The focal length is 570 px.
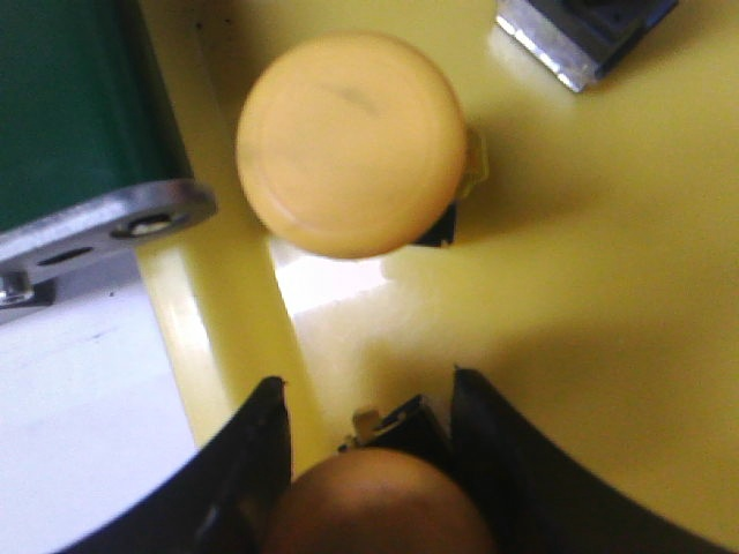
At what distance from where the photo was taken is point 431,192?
90 mm

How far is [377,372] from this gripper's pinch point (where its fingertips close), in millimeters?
50

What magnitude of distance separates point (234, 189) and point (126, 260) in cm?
4.5

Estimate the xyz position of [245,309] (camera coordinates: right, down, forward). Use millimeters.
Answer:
(-33, 13, 156)

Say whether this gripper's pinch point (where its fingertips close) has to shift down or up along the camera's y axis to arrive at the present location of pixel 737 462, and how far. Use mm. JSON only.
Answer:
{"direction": "down", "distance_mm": 21}

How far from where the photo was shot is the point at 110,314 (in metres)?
0.182

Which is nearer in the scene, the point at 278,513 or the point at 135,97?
the point at 278,513

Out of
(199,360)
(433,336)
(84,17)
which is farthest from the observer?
(433,336)

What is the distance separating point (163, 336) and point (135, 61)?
2.66 inches

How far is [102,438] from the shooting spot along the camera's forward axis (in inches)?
7.18

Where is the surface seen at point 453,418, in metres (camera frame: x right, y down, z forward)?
(0.017, 0.030, 0.111)

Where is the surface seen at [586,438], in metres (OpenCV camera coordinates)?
(0.061, 0.048, 0.158)

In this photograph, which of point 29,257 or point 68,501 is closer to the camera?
point 29,257

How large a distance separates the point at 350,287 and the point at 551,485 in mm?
101

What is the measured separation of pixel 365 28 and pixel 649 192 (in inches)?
3.66

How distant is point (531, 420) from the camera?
160 millimetres

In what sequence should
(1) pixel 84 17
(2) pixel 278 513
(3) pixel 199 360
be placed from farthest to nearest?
(3) pixel 199 360
(1) pixel 84 17
(2) pixel 278 513

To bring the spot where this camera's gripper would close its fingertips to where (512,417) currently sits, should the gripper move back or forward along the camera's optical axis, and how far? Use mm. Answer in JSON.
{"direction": "back", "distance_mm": 24}

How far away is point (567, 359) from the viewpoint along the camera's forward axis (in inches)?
6.25

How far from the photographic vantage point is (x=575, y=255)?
15.9 centimetres

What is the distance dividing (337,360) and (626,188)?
3.71 inches

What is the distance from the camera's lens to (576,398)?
15.8cm

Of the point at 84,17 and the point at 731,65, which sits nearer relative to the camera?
the point at 84,17

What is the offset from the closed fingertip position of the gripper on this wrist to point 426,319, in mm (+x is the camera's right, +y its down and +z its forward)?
(15, -16, 48)

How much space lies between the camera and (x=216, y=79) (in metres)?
0.172

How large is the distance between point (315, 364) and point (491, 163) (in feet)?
0.255

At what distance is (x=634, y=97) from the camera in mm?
157
